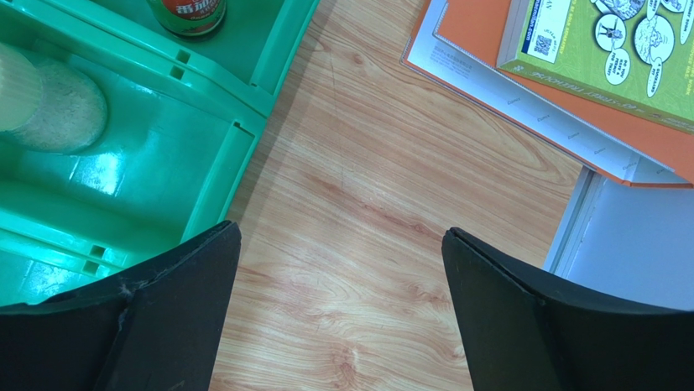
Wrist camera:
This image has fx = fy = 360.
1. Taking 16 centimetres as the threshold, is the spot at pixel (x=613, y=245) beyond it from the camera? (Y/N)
Y
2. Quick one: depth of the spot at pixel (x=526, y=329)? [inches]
3.2 inches from the camera.
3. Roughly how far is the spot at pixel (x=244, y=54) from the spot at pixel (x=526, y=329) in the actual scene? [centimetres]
It's about 27.8 centimetres.
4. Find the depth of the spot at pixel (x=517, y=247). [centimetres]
Its depth is about 36.5 centimetres.
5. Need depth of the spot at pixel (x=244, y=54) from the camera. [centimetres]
Its depth is about 28.6 centimetres.
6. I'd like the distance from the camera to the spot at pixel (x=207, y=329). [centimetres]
The spot at pixel (x=207, y=329) sits about 11.6 centimetres away.
